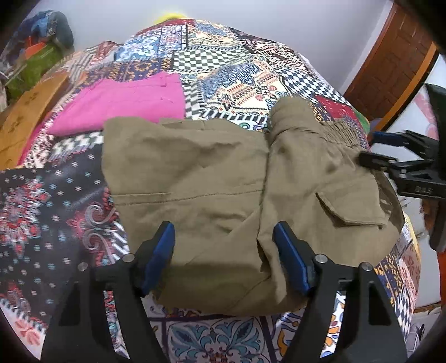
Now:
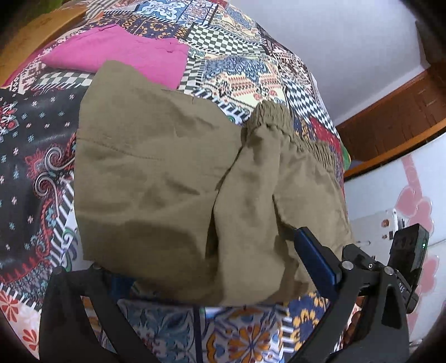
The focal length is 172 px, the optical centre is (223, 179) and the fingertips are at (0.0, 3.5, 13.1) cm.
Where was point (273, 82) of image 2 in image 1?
[268, 78]
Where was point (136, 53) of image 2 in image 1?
[133, 98]
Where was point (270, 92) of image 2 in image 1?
[270, 88]
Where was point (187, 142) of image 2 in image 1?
[214, 170]
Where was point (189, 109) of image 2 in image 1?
[204, 139]
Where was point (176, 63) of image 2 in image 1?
[174, 94]
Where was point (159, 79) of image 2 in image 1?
[165, 114]
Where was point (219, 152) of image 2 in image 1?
[248, 167]
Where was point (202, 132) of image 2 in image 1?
[225, 155]
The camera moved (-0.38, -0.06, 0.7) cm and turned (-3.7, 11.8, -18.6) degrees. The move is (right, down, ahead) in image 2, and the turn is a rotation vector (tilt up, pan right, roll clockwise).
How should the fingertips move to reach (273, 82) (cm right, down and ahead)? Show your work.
Match in image 1: (268, 78)
Lens distortion: too large to triangulate
Depth ≈ 25.4 cm
Right of the camera ≈ 8.5 cm
Down from the camera ≈ -16.8 cm
From the fingertips = (right, down, depth) - fingertips = (8.5, -16.8, 25.4) - (0.0, 3.5, 13.1) = (8.5, -20.3, 12.3) cm
Would closing now pinch that exact spot? no
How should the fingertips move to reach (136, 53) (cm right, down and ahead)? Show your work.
Match in image 1: (133, 98)
Lens distortion: too large to triangulate
Depth ≈ 18.2 cm
Right of the camera ≈ -13.3 cm
Down from the camera ≈ -19.2 cm
From the fingertips = (right, down, depth) - fingertips = (-13.3, -19.2, 18.2) - (0.0, 3.5, 13.1) = (-13.3, -22.7, 5.1) cm
Would closing now pinch that exact spot? no
